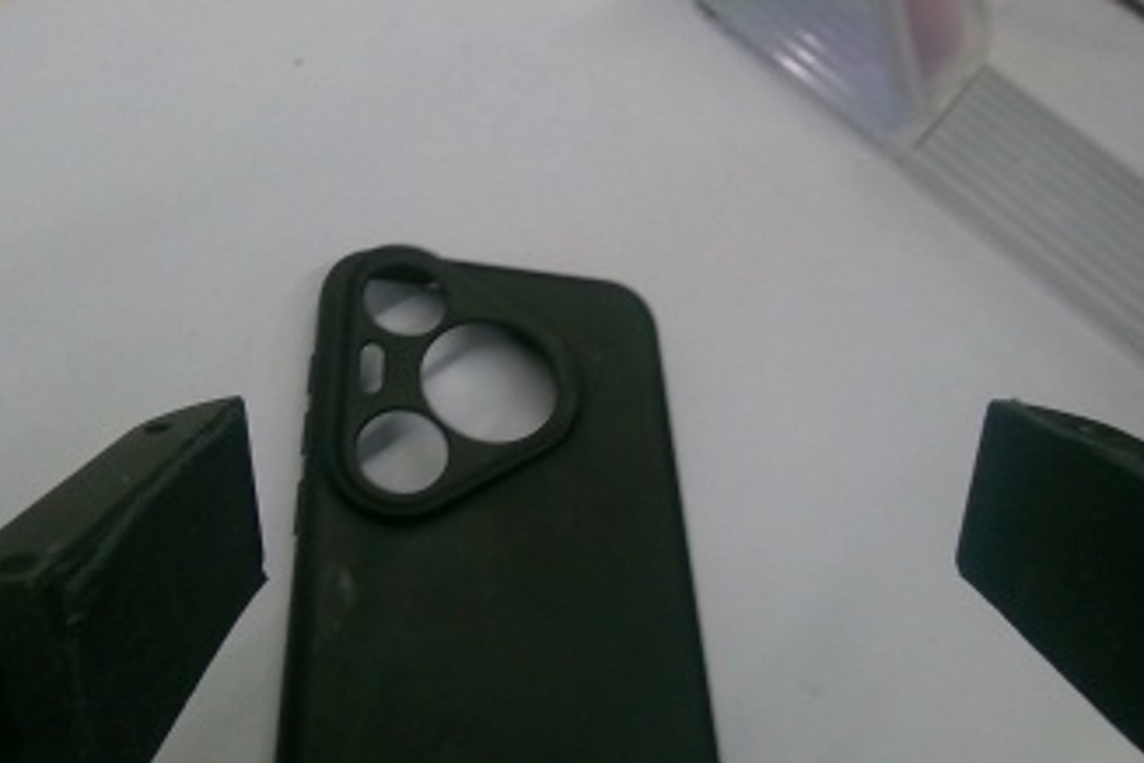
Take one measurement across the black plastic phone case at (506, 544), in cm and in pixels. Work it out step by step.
Actual span ≈ 7.5 cm
Endpoints: (299, 544), (683, 544)
Span in pixels = 683 - 299 = 384 px
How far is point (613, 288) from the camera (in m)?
0.183
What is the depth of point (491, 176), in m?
0.203
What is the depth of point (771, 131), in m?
0.242
